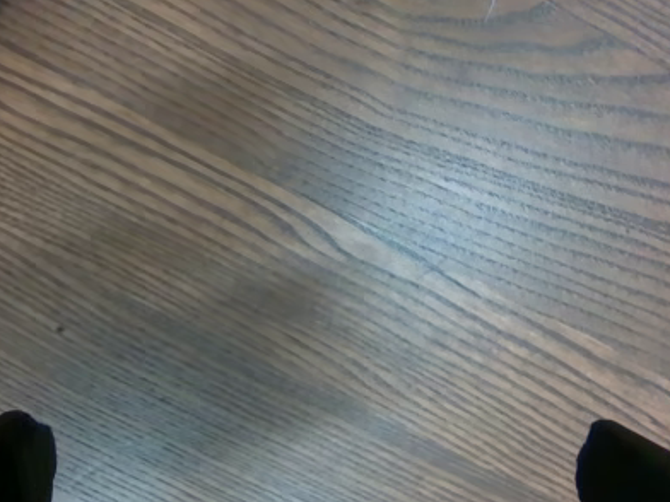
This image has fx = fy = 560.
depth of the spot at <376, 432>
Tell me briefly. 24.7 centimeters.
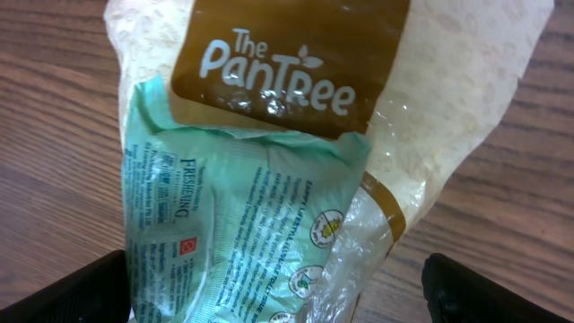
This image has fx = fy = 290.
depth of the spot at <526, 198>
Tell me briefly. 11.0 centimeters.
